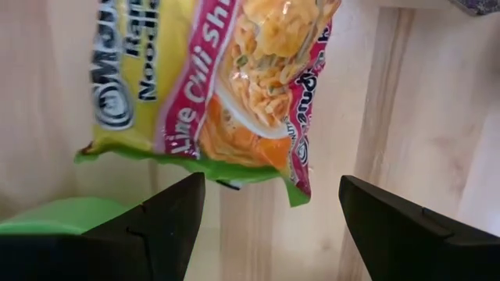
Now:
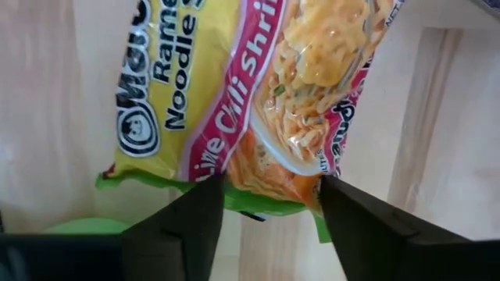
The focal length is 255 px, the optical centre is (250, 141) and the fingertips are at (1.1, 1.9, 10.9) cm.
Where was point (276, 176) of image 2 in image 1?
[243, 140]
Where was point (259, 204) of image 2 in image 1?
[234, 172]
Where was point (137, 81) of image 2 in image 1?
[109, 57]
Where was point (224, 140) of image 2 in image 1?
[195, 109]
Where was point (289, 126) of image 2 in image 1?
[255, 96]
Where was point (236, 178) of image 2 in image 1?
[208, 147]
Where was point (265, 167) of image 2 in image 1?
[232, 131]
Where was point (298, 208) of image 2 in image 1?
[270, 174]
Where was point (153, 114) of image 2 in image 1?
[126, 88]
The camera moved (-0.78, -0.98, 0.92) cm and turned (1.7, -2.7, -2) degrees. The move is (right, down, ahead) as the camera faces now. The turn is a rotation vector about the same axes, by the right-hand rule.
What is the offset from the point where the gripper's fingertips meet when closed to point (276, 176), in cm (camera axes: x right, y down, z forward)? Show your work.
In image 1: (243, 140)
Lens distortion: small
Without the rotation = (243, 140) rotated by (-1.7, 2.7, 2) degrees = (255, 148)
Disparity in y = 148 - 176 = -28 px
Pixels from centre = 148 - 141 = 7 px
Depth = (focal length * move down - pixels from centre * move ahead) / disparity = (255 * (-0.98) - 7 * 0.92) / (-28) = (-249.9 - 6.44) / (-28) = -256.34 / (-28) = 9.2 cm
Right of the camera = (x - centre x) * depth / focal length = (276 - 250) * 9.2 / 255 = 0.9 cm
Down from the camera = (y - centre y) * depth / focal length = (176 - 141) * 9.2 / 255 = 1.3 cm
From the fingertips = (right, down, depth) - fingertips = (0.9, 1.3, 9.2) - (1.1, 1.9, 10.9) = (-0.2, -0.6, -1.7) cm
If I closed now, would that point be between the fingertips? maybe
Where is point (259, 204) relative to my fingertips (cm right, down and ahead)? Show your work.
In image 1: (234, 172)
Lens distortion: small
Without the rotation = (234, 172) rotated by (-1.7, 2.7, 2) degrees = (245, 179)
Disparity in y = 179 - 204 = -25 px
Pixels from centre = 179 - 141 = 38 px
Depth = (focal length * move down - pixels from centre * move ahead) / disparity = (255 * (-0.98) - 38 * 0.92) / (-25) = (-249.9 - 34.96) / (-25) = -284.86 / (-25) = 11.4 cm
Right of the camera = (x - centre x) * depth / focal length = (259 - 250) * 11.4 / 255 = 0.4 cm
Down from the camera = (y - centre y) * depth / focal length = (204 - 141) * 11.4 / 255 = 2.8 cm
From the fingertips = (right, down, depth) - fingertips = (0.4, 2.8, 11.4) - (1.1, 1.9, 10.9) = (-0.7, 0.9, 0.5) cm
If I closed now, would that point be between the fingertips? maybe
